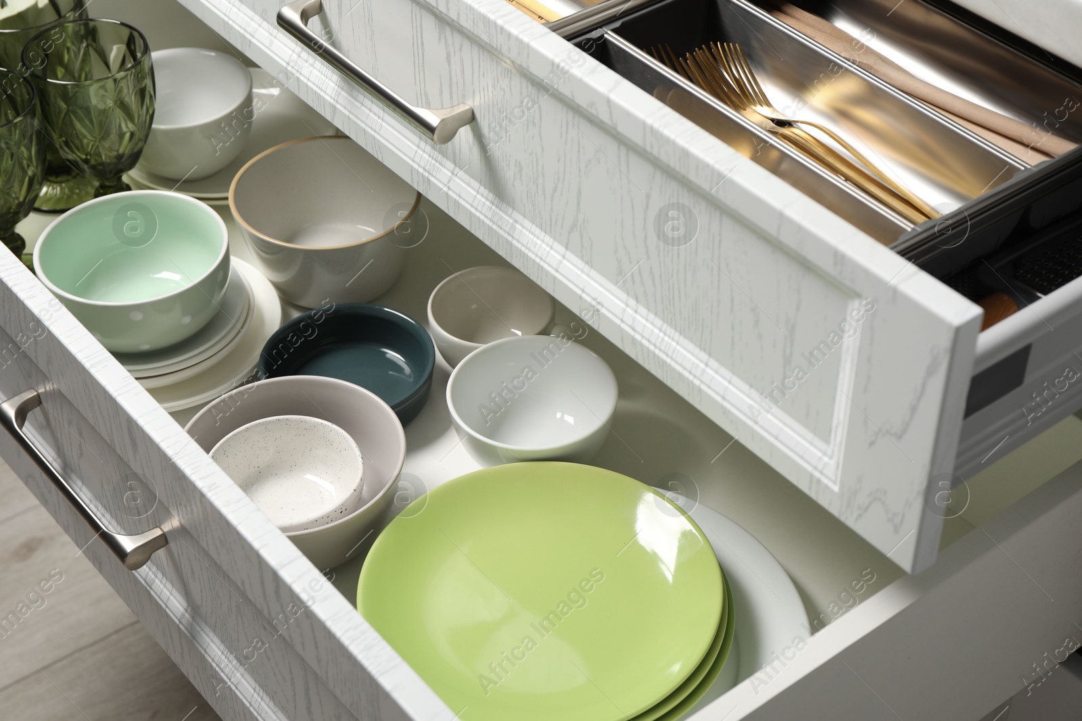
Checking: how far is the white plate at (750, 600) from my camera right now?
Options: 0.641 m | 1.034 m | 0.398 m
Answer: 1.034 m
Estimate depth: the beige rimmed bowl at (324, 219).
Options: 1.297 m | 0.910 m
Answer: 1.297 m
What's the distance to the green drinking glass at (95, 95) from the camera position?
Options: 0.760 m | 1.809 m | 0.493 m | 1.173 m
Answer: 1.173 m
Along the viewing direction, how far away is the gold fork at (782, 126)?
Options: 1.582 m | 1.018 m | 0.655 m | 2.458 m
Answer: 1.018 m
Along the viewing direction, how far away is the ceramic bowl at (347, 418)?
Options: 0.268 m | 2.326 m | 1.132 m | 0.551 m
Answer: 1.132 m
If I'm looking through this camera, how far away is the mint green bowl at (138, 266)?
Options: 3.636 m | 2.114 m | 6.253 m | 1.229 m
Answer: 1.229 m
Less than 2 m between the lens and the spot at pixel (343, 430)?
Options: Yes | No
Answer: Yes
